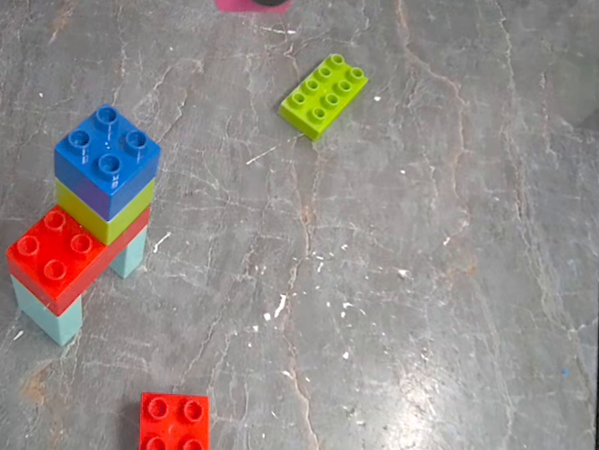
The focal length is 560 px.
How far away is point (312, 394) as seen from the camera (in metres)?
0.30

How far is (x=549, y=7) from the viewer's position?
20.75 inches

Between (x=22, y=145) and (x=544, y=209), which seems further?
(x=544, y=209)

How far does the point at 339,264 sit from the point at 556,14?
318 mm

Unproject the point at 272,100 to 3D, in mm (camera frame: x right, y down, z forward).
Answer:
(-21, -79, 387)

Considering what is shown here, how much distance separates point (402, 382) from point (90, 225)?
183mm

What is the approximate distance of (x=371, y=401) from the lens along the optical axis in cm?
30.8

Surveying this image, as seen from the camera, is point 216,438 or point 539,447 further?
point 539,447

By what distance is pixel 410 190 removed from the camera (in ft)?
1.27

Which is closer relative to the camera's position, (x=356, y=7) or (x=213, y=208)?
(x=213, y=208)

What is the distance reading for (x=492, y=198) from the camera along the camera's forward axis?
1.323ft

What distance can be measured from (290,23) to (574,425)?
29.5cm

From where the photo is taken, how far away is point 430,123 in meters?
0.42

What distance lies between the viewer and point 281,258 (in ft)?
1.08

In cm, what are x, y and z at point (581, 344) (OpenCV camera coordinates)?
(15.2, 6.3, 36.9)

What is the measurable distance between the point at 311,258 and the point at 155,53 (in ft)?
0.56

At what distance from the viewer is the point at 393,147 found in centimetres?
39.9

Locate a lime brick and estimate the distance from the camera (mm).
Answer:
(322,97), 383 mm
